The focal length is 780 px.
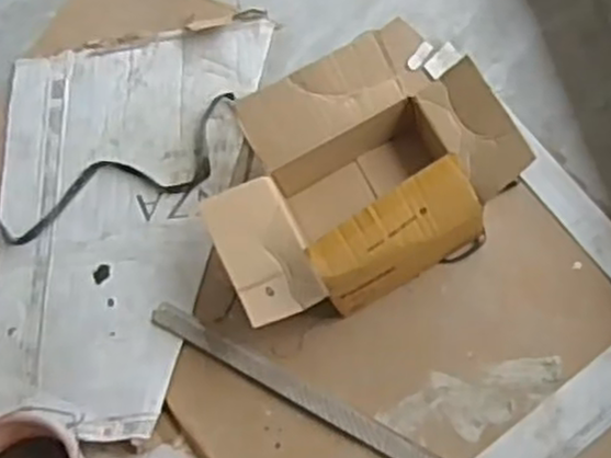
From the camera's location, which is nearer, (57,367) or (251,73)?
(57,367)

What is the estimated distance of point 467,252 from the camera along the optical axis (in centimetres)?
146.6

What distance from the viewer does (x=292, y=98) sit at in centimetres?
143.9

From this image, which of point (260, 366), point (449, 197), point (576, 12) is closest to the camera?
point (449, 197)

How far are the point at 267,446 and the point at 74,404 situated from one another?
1.165ft

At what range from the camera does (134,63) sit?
70.02 inches

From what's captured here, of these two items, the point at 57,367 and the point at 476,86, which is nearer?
the point at 476,86

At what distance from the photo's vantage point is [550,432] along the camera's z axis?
1.32 metres

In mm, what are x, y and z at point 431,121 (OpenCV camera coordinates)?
(232, -200, 1433)

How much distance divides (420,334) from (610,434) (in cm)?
37.8

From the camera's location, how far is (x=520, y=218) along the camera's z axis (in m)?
1.46

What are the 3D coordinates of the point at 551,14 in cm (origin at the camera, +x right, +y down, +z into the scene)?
(57.1, -50.4, 175.7)

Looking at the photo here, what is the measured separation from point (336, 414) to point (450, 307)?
0.28m

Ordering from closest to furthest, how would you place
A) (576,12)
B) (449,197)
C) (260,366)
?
(449,197) < (260,366) < (576,12)

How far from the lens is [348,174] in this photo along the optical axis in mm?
1573

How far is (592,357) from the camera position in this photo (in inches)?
53.39

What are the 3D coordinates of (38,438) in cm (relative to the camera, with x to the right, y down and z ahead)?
(-43.8, 35.5, 146.9)

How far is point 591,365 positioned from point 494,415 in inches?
7.80

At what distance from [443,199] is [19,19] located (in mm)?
1114

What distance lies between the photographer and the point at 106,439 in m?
1.49

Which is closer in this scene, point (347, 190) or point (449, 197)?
point (449, 197)

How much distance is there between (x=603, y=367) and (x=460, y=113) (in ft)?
1.74

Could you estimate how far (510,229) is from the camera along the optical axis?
1452 millimetres
